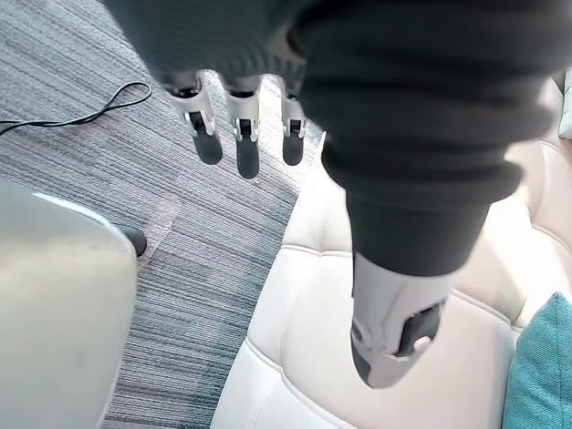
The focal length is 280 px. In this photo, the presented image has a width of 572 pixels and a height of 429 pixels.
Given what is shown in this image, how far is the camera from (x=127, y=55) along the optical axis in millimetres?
559

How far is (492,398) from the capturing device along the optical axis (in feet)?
1.025

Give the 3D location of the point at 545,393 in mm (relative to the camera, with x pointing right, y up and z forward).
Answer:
(302, -208, 300)

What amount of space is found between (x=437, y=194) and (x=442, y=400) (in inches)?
13.31

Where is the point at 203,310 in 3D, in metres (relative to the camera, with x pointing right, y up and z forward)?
(-0.168, -0.196, 0.562)

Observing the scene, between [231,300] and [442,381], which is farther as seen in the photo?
[231,300]

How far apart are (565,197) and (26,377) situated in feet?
2.340

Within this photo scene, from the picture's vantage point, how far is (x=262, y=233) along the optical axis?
0.640 meters

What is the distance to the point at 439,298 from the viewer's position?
74 mm

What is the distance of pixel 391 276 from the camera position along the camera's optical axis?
0.072m

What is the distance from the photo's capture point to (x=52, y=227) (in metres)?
0.115

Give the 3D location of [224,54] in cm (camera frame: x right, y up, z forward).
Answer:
(-1.6, 4.2, 7.3)

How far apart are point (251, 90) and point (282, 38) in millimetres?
84

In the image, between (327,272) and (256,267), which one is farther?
(256,267)

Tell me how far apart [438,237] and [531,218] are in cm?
47.1

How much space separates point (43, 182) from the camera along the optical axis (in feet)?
1.601

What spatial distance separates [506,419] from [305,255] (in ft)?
1.148

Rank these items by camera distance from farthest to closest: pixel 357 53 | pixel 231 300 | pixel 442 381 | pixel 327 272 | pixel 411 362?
pixel 231 300, pixel 327 272, pixel 442 381, pixel 411 362, pixel 357 53

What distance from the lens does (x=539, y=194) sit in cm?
42.6

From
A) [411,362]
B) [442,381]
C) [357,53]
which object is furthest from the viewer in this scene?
[442,381]

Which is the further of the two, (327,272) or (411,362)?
(327,272)

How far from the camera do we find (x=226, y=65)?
0.252 feet

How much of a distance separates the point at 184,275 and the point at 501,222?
21.53 inches
